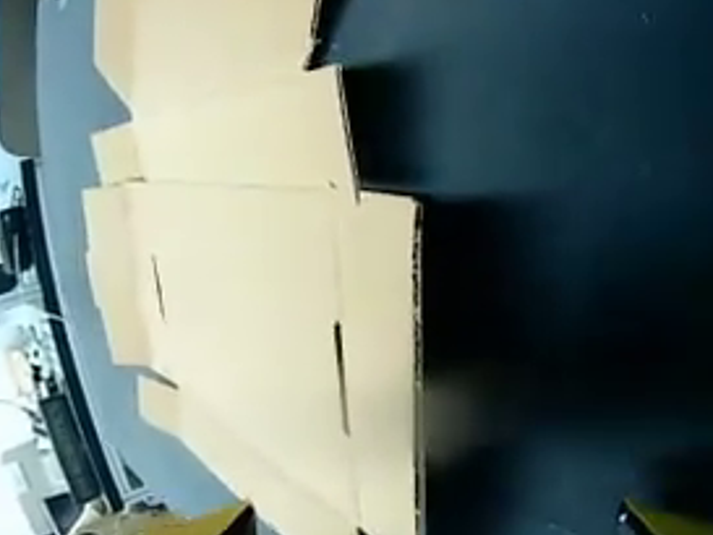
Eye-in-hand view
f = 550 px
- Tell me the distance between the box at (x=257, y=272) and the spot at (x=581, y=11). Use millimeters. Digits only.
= 158
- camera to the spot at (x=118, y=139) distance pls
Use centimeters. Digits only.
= 33.6
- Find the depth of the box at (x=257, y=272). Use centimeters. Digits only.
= 22.0
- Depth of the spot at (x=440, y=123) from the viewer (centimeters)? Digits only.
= 13.8
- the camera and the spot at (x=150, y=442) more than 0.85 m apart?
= No
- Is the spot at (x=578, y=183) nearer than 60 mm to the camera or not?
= No
